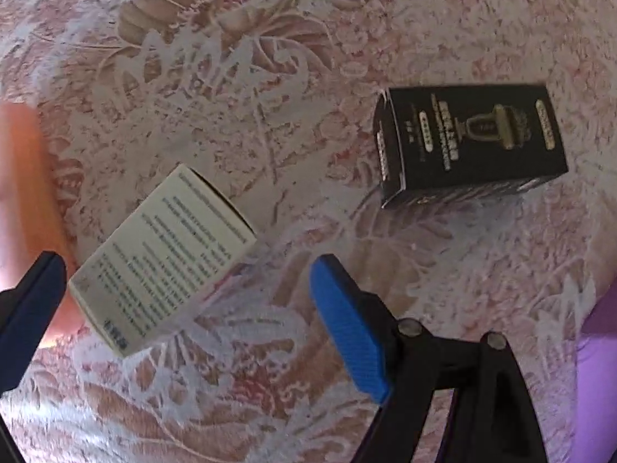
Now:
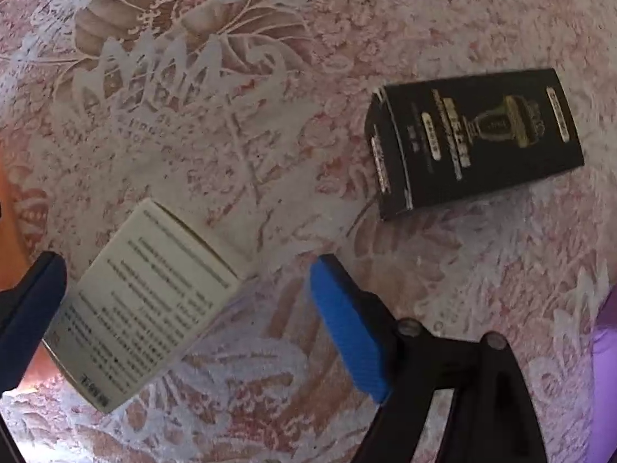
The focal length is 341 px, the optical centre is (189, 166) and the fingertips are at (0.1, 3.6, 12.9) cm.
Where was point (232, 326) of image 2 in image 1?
[243, 292]
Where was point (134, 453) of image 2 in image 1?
[137, 413]
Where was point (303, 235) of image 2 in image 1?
[312, 214]
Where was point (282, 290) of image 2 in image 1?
[290, 262]
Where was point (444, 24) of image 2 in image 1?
[453, 41]
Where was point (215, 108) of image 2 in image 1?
[244, 99]
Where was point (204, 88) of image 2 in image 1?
[235, 81]
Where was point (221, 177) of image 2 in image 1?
[244, 158]
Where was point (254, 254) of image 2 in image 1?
[268, 227]
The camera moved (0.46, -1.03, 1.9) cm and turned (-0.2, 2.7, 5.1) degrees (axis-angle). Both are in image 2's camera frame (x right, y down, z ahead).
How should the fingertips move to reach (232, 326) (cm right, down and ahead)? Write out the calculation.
Match in image 1: (243, 292)
Lens distortion: too large to triangulate
Depth ≈ 12.0 cm
Right of the camera ≈ 1.6 cm
Down from the camera ≈ 6.2 cm
From the fingertips = (right, down, depth) - fingertips = (1.6, 6.2, 12.0) - (0.1, 3.6, 12.9) = (1.5, 2.6, -0.9) cm
Is that point where the fingertips would close? no
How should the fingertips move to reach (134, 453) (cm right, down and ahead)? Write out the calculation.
Match in image 1: (137, 413)
Lens distortion: too large to triangulate
Depth ≈ 11.5 cm
Right of the camera ≈ -2.6 cm
Down from the camera ≈ 13.4 cm
From the fingertips = (right, down, depth) - fingertips = (-2.6, 13.4, 11.5) - (0.1, 3.6, 12.9) = (-2.7, 9.8, -1.4) cm
Is that point where the fingertips would close? no
